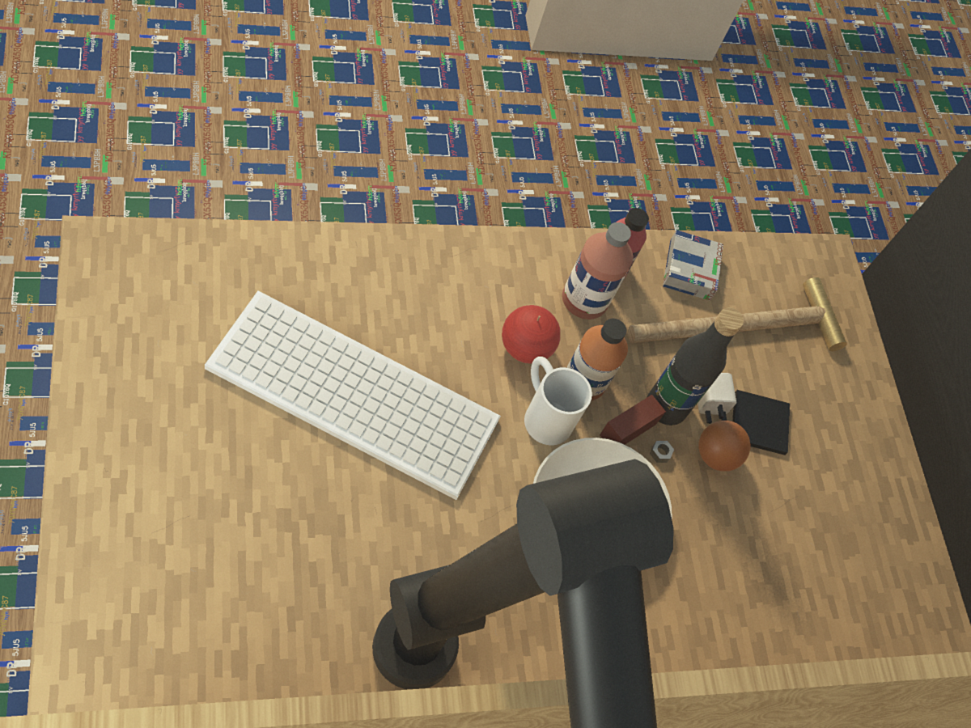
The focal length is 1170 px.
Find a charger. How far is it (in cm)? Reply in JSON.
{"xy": [718, 398], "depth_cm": 155.7}
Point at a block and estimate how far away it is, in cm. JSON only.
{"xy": [633, 421], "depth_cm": 151.5}
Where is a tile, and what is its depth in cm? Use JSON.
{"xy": [763, 421], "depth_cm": 159.2}
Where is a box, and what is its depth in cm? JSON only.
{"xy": [693, 265], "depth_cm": 167.3}
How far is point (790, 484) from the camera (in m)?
1.562
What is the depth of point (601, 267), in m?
1.525
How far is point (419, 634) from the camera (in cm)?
116.8
